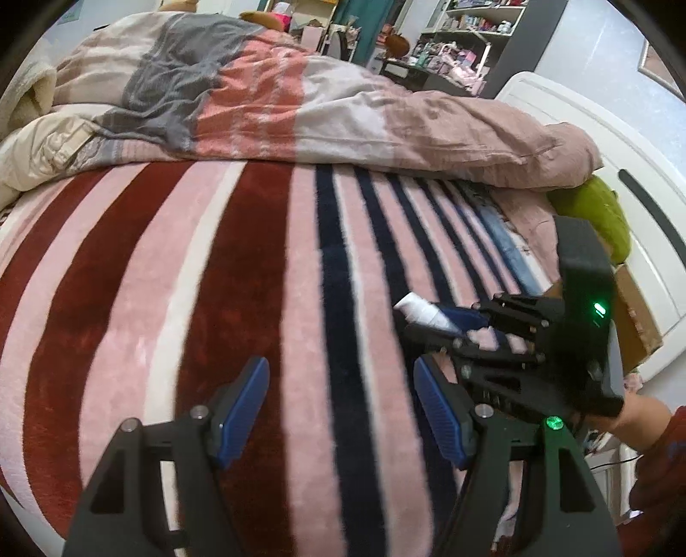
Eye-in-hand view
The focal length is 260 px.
**What is the depth value of the blanket located at (171,256)?**
around 0.200 m

**Let me check the distance from the surface at (469,320) to the blanket located at (171,256).**
around 0.267 m

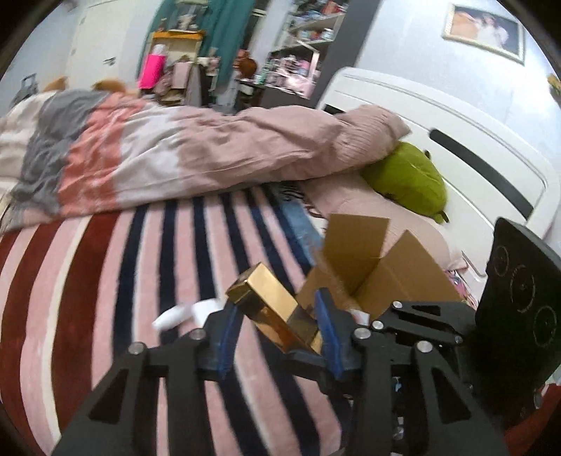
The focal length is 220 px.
**What is the depth value of the surface at (272,326)?**
around 0.112 m

**Let me check the distance from the surface at (419,346) to the open cardboard box located at (372,270).**
around 0.311 m

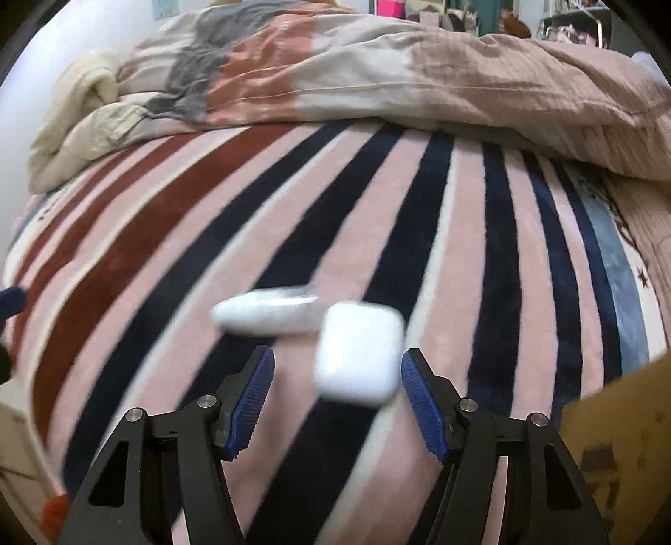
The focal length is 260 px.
**What is the depth value of the white earbud case located at (359,353)?**
around 0.119 m

**Let me check the distance from the white earbud case located at (359,353) to the striped blanket located at (378,209).**
around 0.122 m

